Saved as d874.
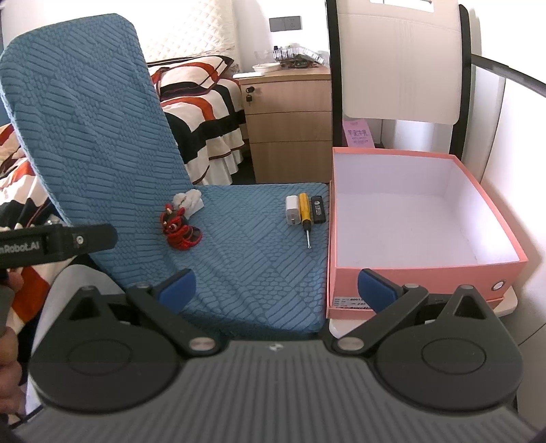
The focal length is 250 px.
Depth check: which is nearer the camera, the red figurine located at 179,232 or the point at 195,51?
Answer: The red figurine located at 179,232.
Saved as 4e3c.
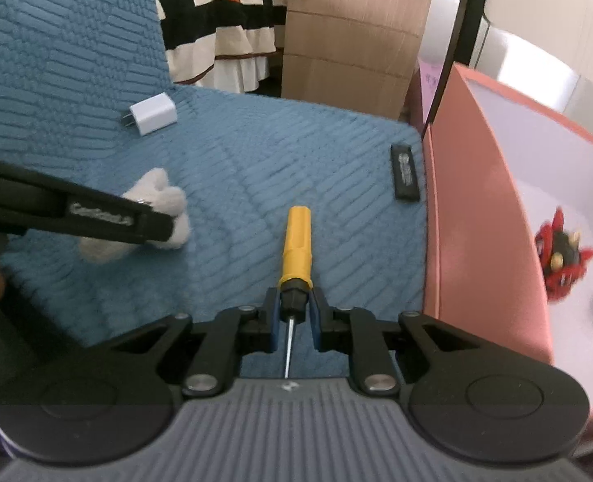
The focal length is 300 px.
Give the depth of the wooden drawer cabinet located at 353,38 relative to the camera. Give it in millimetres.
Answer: About 712 millimetres.
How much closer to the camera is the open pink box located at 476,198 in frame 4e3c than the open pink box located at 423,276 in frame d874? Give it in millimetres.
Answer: 93 millimetres.
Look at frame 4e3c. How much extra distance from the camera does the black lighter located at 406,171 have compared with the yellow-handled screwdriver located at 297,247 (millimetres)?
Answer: About 122 millimetres.
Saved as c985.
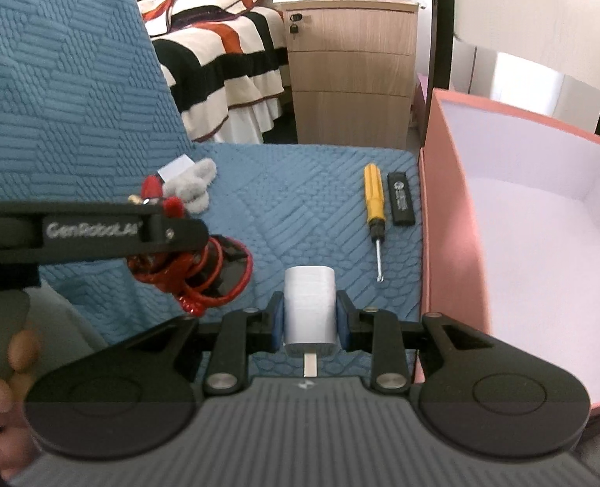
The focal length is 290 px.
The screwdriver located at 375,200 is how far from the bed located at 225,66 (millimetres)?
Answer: About 530 millimetres.
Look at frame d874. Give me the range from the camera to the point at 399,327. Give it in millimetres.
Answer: About 63 millimetres.
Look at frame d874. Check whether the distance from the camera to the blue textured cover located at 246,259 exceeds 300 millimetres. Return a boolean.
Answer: True
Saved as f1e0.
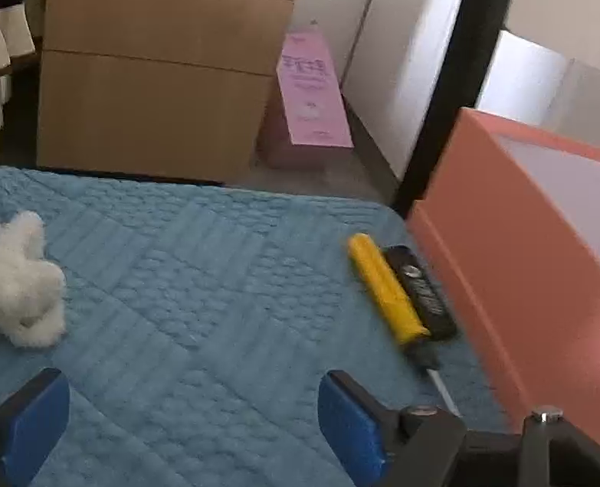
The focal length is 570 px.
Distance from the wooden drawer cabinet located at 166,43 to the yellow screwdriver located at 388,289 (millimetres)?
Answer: About 662 millimetres.
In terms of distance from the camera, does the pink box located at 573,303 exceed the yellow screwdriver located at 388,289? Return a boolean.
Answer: False
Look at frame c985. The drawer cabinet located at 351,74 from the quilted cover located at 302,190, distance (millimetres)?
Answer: About 639 millimetres.
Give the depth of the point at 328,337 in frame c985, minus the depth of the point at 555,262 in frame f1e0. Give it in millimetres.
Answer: -190 millimetres.
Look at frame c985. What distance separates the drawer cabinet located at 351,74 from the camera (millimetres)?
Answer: About 769 millimetres.
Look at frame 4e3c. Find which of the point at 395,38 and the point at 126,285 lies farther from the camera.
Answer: The point at 395,38.
